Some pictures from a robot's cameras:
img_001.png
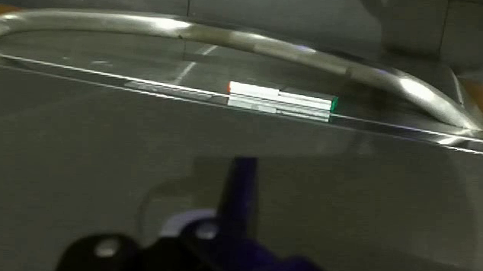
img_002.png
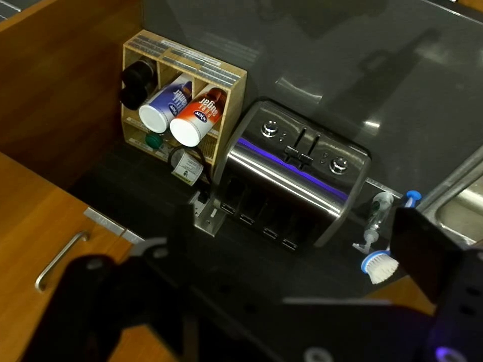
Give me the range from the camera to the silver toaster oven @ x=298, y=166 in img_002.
31.9 in

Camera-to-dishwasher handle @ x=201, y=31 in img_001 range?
24.9 in

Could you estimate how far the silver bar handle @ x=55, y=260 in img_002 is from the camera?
22.8 in

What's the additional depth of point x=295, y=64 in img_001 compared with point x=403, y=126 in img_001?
5.6 in

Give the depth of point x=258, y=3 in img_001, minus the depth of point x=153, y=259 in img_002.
49.1 in

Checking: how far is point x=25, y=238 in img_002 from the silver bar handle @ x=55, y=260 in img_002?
2.8 in

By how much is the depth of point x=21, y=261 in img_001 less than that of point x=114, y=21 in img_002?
8.9 in

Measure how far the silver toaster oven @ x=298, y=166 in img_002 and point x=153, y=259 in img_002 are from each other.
28.3 in

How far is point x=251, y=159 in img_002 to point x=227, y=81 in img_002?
7.1 in

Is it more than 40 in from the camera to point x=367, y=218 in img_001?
no

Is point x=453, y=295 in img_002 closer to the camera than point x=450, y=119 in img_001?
yes

